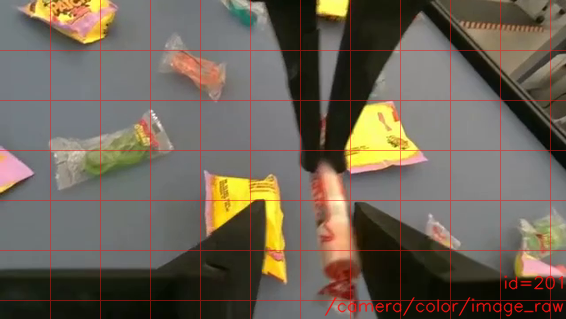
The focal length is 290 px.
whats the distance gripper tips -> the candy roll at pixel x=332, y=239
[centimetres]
2.1 cm.
